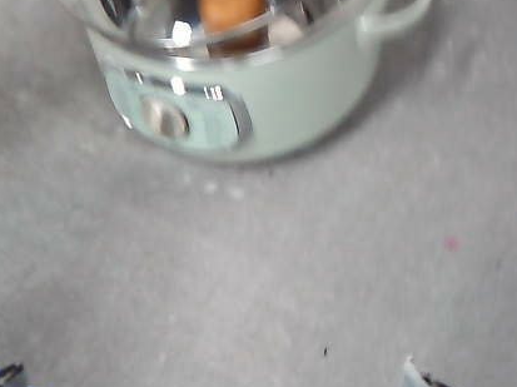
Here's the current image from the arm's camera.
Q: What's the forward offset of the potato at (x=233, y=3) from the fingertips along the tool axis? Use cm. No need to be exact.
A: about 37 cm
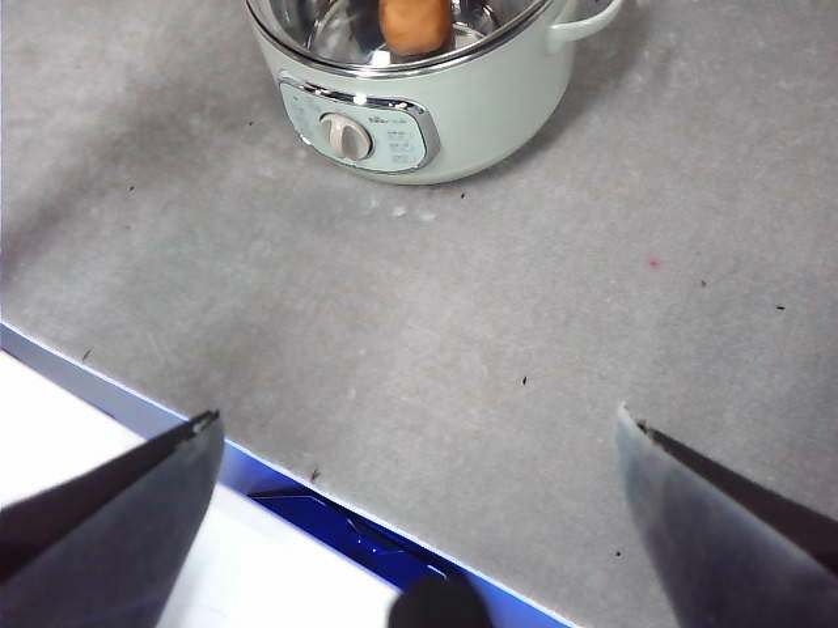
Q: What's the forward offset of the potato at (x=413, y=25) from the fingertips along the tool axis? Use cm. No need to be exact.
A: about 37 cm
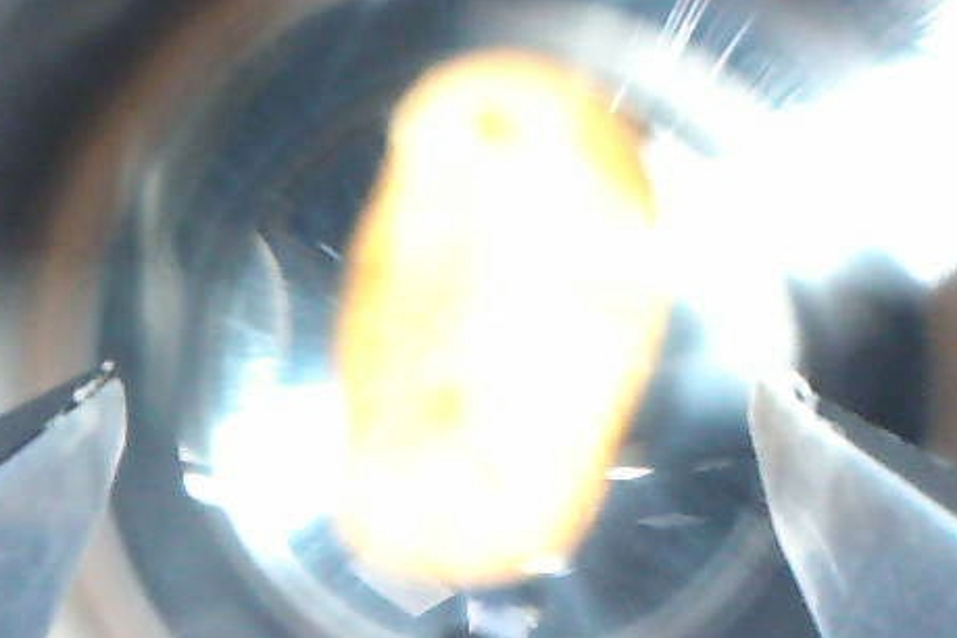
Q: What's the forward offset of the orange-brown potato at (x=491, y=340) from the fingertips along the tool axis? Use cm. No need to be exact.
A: about 2 cm
